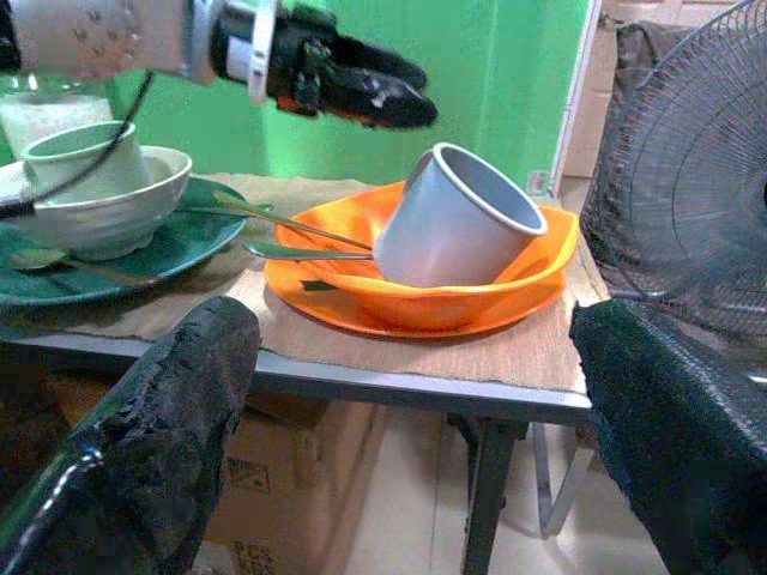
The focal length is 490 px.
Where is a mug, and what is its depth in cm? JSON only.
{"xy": [461, 222], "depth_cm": 28.3}
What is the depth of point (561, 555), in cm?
87.5
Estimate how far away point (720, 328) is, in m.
0.77
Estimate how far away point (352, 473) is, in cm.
77.0
